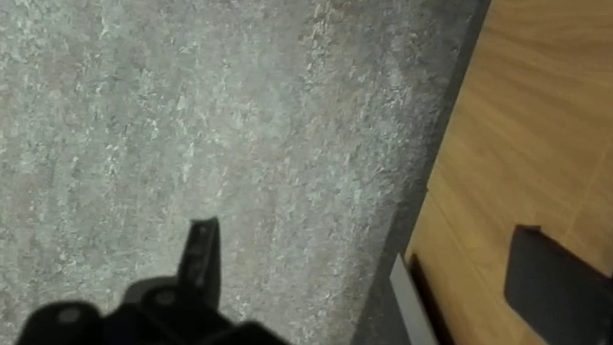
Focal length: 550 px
Estimate the camera's range to pixel <240, 80>. In centimetres, please. -> 89.6 centimeters, roughly.
Is pixel <206, 309> farther from the camera than pixel <330, 242>? (yes/no) -> No.
pixel <447, 318> vs pixel <396, 64>, which is further away -> Pixel <396, 64> is further.
How far does pixel <97, 150> lie from the point of view of this shot (centimetres)? -> The depth is 93.3 centimeters.
